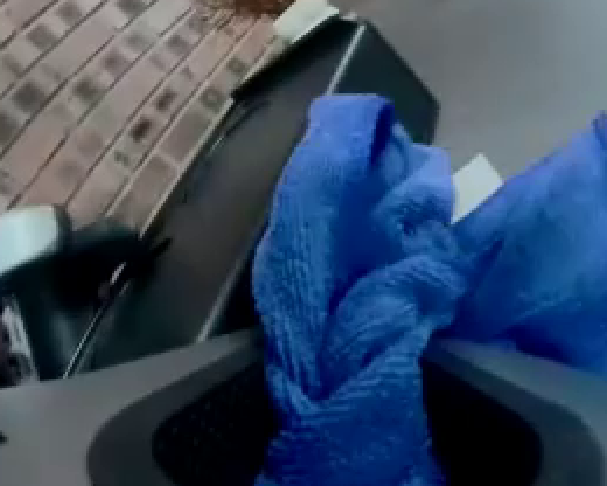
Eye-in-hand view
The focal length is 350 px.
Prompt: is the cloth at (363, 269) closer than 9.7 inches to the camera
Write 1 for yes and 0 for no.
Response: 1

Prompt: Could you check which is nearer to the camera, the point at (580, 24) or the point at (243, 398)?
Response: The point at (243, 398)

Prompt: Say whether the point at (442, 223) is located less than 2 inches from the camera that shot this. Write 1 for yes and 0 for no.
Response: 0

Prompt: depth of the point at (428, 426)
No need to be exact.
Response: About 4 inches

